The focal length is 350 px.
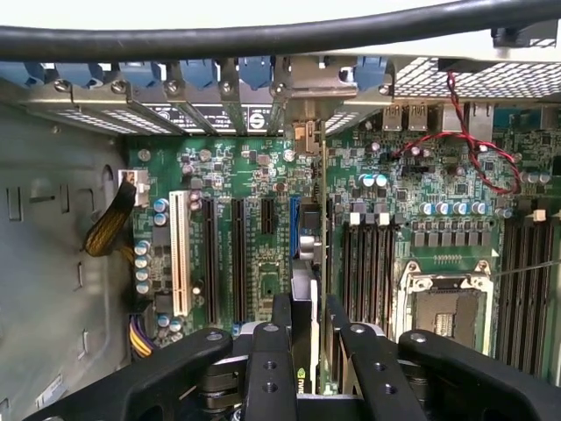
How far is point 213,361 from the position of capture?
97mm

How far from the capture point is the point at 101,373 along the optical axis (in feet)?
0.690

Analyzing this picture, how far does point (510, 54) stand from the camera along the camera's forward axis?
0.098 meters

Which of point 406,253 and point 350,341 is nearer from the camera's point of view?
point 350,341

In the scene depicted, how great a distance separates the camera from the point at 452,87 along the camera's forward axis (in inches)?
5.12

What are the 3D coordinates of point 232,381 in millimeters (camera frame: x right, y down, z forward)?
(-14, 48, 99)

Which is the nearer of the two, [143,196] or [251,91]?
[251,91]

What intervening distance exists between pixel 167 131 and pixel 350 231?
0.141 meters

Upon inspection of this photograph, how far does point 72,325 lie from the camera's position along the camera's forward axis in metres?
0.180

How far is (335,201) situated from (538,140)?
160 millimetres

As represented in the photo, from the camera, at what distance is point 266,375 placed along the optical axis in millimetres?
83

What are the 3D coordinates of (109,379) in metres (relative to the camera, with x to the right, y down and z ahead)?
(-0.041, 0.040, 0.082)

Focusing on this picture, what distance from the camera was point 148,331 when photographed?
231 millimetres

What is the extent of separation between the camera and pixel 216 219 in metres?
0.243

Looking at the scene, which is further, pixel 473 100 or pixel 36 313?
pixel 473 100

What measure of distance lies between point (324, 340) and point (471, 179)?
18.5cm

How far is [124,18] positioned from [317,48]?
50mm

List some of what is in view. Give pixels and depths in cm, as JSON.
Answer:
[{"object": "motherboard", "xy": [255, 175], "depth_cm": 24.4}, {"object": "gpu", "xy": [308, 264], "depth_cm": 15.9}, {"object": "CPU socket", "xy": [443, 307], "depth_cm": 26.1}]
